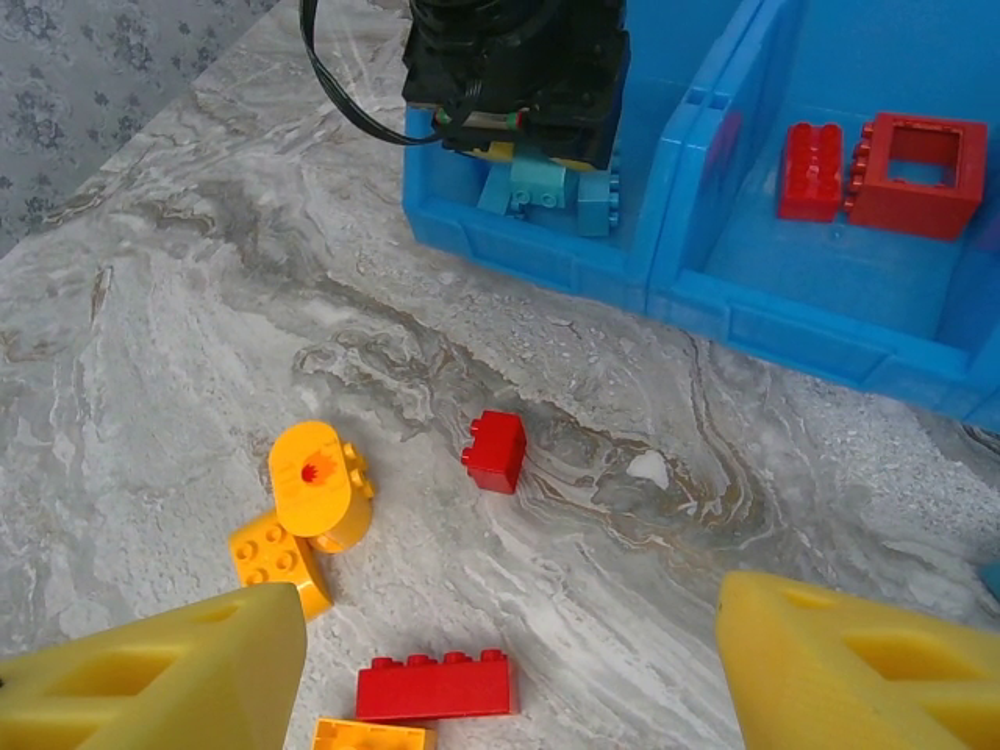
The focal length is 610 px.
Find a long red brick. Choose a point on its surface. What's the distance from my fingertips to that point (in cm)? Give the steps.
Where the fingertips would meet: at (509, 606), depth: about 9.3 cm
Long red brick: at (435, 686), depth: about 24.7 cm
Forward = object depth - fingertip depth = 24.7 - 9.3 = 15.4 cm
Right of the fingertips: about -2.8 cm
Down from the fingertips: about 9.1 cm
Straight-line distance = sqrt(forward^2 + right^2 + down^2) = sqrt(15.4^2 + (-2.8)^2 + 9.1^2) = 18.1 cm
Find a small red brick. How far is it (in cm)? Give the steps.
Position in the image: (496, 450)
Edge pixels: (487, 489), (500, 412)
Size in the image = sqrt((500 - 487)^2 + (489 - 412)^2) = 78 px
Physical size: about 4.0 cm
Depth = focal length * physical size / size in the image = 610 * 4.0 / 78 = 31.3 cm
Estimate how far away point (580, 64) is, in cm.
25.9
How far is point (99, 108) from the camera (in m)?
0.561
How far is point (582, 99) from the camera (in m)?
0.256
